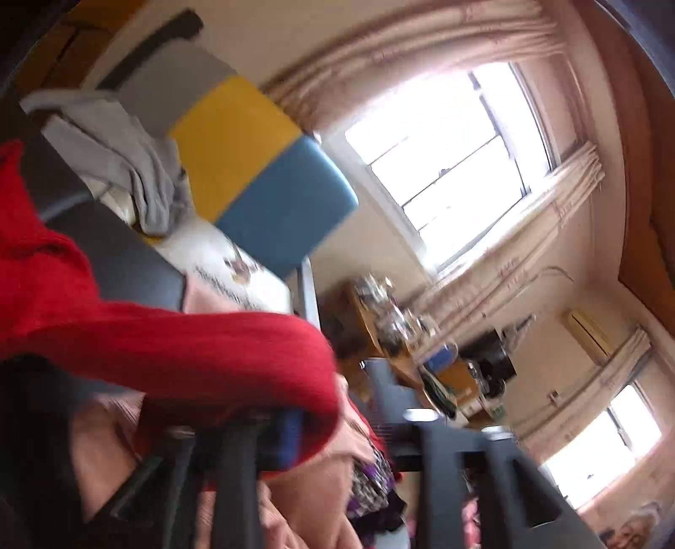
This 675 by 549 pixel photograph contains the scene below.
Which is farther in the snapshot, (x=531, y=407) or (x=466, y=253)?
(x=531, y=407)

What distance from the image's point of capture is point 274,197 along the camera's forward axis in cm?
87.2

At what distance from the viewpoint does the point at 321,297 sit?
149.5 cm

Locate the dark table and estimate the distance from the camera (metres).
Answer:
(122, 257), 0.318 metres

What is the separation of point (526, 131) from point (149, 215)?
2.007m

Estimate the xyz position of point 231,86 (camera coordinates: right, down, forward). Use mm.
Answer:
(-372, -727, 639)

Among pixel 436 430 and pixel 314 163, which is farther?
pixel 314 163

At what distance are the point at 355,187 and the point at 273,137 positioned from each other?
1.716 ft

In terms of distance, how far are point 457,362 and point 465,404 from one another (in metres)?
0.366

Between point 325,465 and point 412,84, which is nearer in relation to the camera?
point 325,465

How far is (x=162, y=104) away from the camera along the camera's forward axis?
0.571 metres

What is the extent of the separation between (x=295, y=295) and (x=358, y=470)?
0.729m

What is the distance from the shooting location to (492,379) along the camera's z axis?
6.578 feet

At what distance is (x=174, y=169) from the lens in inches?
24.84

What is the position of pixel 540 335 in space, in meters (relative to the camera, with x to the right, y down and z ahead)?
(2.237, 0.473, 2.178)

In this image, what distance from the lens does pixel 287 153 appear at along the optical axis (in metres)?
0.820

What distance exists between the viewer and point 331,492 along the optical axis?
26.0 centimetres

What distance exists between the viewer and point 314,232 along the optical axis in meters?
0.991
